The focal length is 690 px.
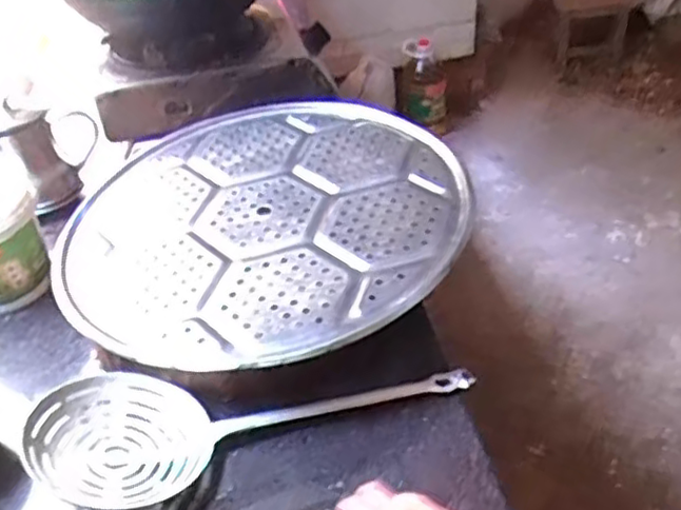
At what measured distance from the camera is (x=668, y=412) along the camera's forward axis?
1482 millimetres

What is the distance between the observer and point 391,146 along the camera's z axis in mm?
797

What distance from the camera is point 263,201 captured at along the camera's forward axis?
751 millimetres

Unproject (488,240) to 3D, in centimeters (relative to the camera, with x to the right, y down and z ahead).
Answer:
(40.8, -3.9, 190.3)

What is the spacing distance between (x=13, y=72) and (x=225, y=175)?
71.0cm

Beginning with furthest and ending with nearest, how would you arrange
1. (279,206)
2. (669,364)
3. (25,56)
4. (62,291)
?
1. (669,364)
2. (25,56)
3. (279,206)
4. (62,291)

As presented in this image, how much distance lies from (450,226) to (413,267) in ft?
0.227

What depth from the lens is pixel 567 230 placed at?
76.09 inches

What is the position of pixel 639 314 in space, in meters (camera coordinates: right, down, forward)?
(0.727, 0.145, 1.680)

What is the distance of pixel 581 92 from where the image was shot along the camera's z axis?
230.5cm

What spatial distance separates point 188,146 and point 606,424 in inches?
42.97

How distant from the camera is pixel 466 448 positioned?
0.596 metres

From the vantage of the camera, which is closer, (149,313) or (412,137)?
(149,313)

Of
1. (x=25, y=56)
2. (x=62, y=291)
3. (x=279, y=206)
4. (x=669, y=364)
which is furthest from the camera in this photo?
(x=669, y=364)

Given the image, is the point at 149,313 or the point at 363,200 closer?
the point at 149,313

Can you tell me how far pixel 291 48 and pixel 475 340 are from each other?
876mm

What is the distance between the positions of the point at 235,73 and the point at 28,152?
320 millimetres

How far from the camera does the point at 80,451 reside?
59.6 cm

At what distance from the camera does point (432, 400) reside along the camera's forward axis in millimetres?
636

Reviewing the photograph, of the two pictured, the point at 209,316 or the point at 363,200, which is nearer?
the point at 209,316

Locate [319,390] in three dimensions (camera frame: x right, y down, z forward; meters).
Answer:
(-0.020, 0.132, 0.672)

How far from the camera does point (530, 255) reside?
187.8 cm

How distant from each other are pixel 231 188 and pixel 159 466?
0.314 metres
